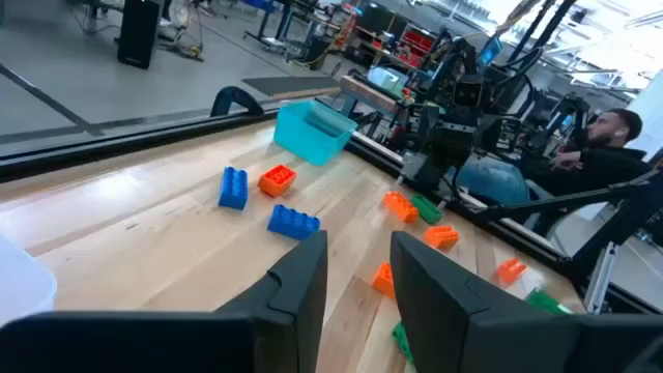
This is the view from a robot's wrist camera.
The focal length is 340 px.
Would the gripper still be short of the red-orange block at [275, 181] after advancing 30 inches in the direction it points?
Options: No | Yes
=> No
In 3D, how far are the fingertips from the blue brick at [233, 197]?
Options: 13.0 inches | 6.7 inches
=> 13.0 inches
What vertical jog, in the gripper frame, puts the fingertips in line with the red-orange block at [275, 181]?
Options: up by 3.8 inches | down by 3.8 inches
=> down by 3.8 inches
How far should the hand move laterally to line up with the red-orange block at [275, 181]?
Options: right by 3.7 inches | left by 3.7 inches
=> left by 3.7 inches
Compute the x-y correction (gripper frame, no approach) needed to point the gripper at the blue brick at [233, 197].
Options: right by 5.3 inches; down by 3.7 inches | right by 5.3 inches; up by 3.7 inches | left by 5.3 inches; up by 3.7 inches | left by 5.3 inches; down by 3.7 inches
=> left by 5.3 inches; down by 3.7 inches
